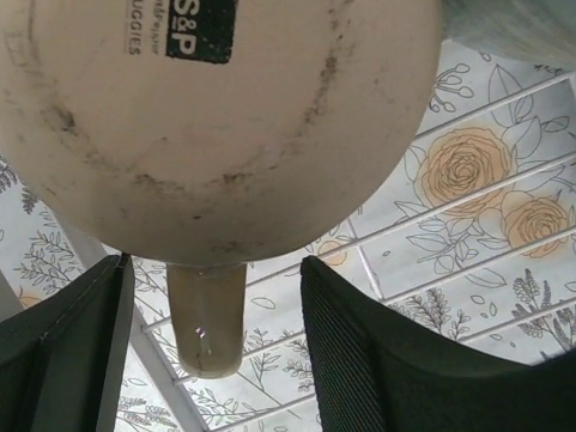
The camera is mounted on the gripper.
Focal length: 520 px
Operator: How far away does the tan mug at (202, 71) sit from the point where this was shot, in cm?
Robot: roughly 7.8 cm
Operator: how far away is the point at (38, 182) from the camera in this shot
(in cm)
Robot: roughly 9.0 cm
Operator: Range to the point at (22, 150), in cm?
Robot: roughly 8.6 cm
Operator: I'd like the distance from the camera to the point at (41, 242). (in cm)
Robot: roughly 22.6 cm
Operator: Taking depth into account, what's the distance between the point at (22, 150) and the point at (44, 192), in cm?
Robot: roughly 1.0 cm
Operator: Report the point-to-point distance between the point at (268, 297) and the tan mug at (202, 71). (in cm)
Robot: roughly 17.3 cm
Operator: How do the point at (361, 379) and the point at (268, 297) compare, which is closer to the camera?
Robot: the point at (361, 379)
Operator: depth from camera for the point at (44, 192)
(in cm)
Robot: roughly 9.2 cm
